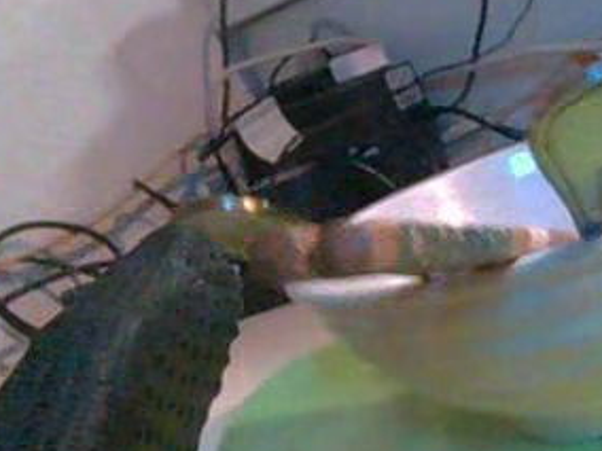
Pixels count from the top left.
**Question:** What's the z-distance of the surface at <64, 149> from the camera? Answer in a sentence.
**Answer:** The scene depth at the surface at <64, 149> is 75.0 centimeters.

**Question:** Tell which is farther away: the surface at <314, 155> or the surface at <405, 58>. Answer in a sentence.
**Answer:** Between the surface at <314, 155> and the surface at <405, 58>, the one lying at greater depth is the surface at <405, 58>.

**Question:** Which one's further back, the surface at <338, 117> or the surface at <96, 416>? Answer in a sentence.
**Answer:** Of the surface at <338, 117> and the surface at <96, 416>, the one with the larger depth is the surface at <338, 117>.

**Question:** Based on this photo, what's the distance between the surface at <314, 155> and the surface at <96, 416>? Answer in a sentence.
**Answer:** The real-world distance between the surface at <314, 155> and the surface at <96, 416> is approximately 58.8 centimeters.

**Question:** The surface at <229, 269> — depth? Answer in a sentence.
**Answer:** The surface at <229, 269> appears at a camera distance of 10.3 centimeters.

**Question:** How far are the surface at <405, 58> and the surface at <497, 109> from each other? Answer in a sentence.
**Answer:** Taking depth into account, the surface at <405, 58> and the surface at <497, 109> are 10.8 centimeters apart.

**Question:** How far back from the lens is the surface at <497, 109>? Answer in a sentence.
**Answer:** The estimated depth of the surface at <497, 109> from the camera is 71.7 centimeters.

